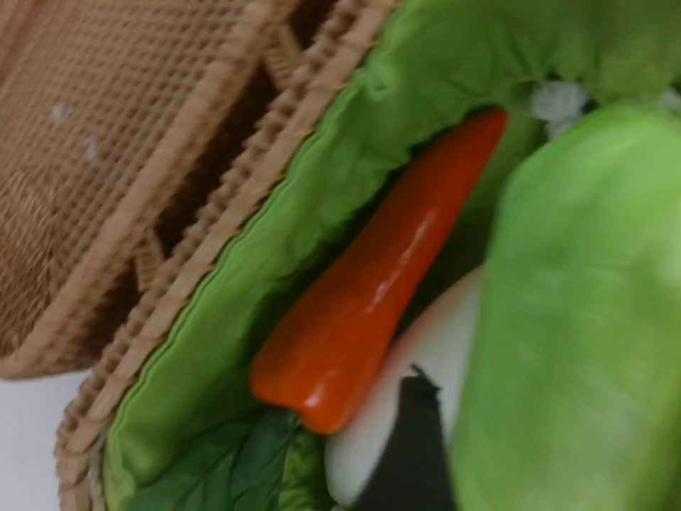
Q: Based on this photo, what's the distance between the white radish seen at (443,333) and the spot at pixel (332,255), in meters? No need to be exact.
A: 0.05 meters.
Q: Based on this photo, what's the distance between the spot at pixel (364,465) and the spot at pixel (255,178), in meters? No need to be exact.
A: 0.11 meters.
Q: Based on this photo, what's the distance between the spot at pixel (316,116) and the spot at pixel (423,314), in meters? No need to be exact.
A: 0.09 meters.
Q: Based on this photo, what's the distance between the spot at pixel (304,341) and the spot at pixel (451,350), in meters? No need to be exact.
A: 0.05 meters.
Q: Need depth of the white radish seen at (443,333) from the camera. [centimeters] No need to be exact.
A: 22 centimeters.
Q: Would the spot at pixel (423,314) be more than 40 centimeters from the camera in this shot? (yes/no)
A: No.
